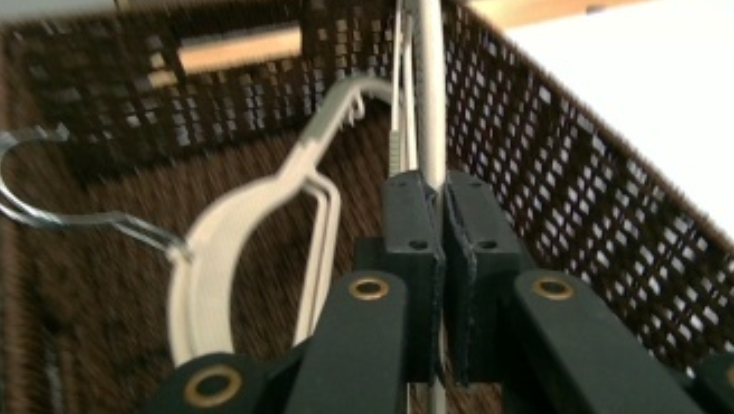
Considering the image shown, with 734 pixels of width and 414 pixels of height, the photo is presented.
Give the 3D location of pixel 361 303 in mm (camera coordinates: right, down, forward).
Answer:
(-1, 13, 69)

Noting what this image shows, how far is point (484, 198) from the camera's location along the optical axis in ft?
0.314

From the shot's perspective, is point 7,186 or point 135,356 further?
point 135,356

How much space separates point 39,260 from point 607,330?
0.199 metres

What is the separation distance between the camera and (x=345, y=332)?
6.3 centimetres

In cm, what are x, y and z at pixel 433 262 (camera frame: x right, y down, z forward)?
(1.1, 0.9, 7.9)

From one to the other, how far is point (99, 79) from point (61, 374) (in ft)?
0.560

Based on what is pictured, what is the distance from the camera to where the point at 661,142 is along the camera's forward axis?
43.3cm

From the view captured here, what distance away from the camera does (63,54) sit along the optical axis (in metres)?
0.260

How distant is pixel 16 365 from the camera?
14.4cm

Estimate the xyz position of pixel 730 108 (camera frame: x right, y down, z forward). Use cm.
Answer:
(37.3, -10.1, 47.8)

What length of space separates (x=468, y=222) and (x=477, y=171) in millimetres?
273

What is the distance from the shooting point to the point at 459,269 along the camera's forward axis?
0.275 ft

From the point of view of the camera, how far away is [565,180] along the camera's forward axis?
0.900ft

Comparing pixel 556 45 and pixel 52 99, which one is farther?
pixel 556 45

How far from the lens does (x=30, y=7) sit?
1161mm

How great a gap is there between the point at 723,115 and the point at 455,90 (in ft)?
1.059

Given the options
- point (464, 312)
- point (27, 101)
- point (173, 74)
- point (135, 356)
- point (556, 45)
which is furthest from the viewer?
point (556, 45)

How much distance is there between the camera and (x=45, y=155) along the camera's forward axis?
25.1 cm

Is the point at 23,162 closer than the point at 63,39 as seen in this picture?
Yes

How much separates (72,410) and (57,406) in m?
0.013

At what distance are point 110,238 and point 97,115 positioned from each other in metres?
0.075

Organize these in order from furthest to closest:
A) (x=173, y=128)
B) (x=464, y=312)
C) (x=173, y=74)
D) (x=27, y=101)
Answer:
(x=173, y=128) → (x=173, y=74) → (x=27, y=101) → (x=464, y=312)
